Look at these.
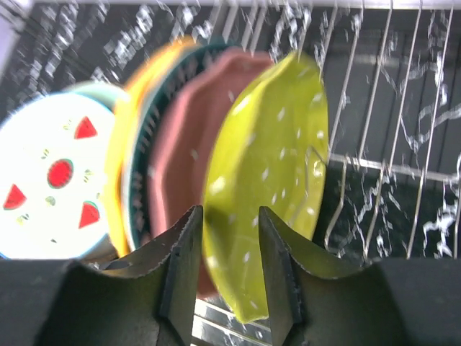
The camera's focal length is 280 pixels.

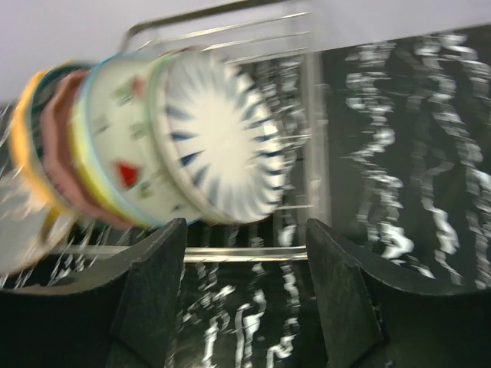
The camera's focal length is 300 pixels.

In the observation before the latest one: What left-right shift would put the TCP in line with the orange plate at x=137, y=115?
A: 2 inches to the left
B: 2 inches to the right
A

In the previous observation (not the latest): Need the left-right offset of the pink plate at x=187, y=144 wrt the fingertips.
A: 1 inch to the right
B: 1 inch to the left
B

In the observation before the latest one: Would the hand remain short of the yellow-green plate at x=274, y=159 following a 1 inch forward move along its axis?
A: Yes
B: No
A

